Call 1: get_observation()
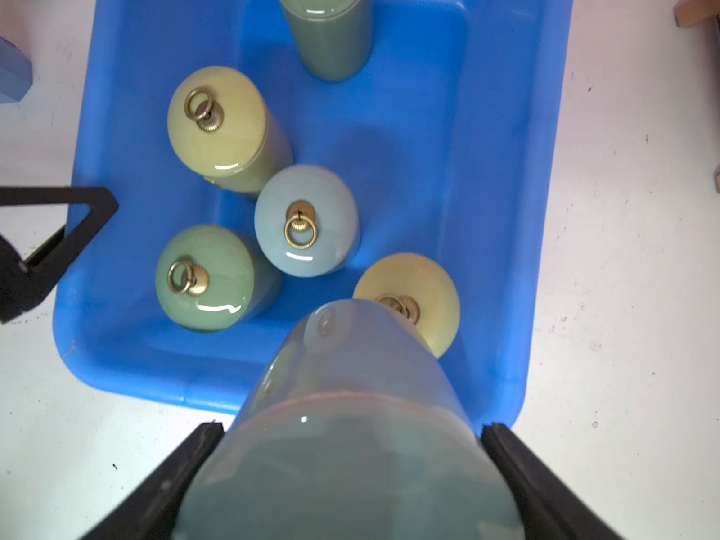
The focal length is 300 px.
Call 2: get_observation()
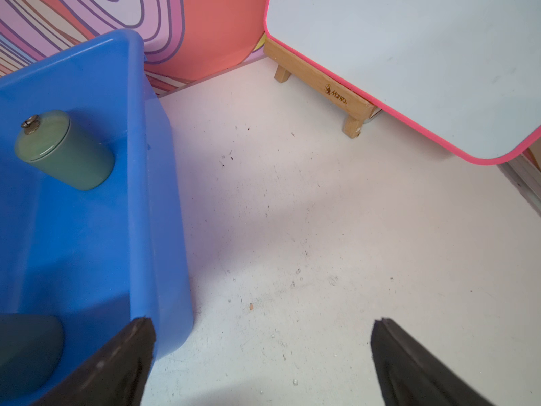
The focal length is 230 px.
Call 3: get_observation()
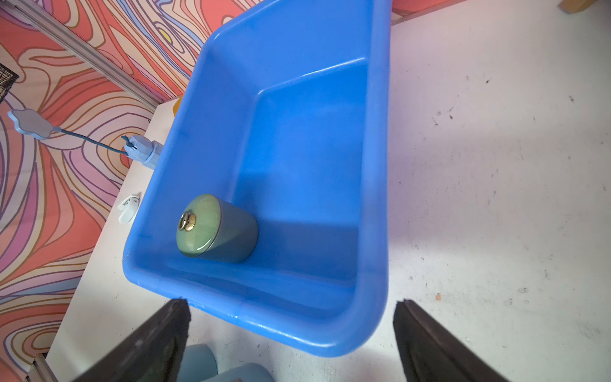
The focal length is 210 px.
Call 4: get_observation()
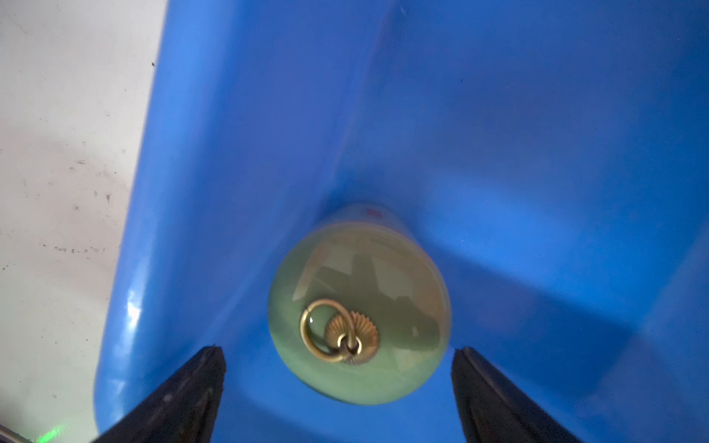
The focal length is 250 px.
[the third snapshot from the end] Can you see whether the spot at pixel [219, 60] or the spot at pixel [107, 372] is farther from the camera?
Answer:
The spot at pixel [219, 60].
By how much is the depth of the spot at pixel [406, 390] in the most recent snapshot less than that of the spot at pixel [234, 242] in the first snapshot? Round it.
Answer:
12 cm.
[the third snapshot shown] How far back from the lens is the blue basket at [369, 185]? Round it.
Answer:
About 15 cm.
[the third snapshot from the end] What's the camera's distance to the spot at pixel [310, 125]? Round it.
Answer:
About 34 cm.
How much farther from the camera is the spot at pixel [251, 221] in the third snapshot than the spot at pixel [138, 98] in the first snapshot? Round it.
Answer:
9 cm.
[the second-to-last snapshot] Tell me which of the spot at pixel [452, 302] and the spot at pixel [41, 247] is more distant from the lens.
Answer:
The spot at pixel [41, 247].
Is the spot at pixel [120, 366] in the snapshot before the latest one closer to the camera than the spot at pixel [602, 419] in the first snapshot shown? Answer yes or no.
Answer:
Yes.
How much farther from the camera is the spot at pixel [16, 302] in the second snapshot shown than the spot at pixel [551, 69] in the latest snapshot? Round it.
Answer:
14 cm.
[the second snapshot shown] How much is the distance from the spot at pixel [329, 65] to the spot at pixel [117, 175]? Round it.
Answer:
About 36 cm.
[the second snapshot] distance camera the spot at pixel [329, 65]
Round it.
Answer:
About 30 cm.
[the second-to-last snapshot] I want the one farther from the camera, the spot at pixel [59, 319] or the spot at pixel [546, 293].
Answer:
The spot at pixel [59, 319].
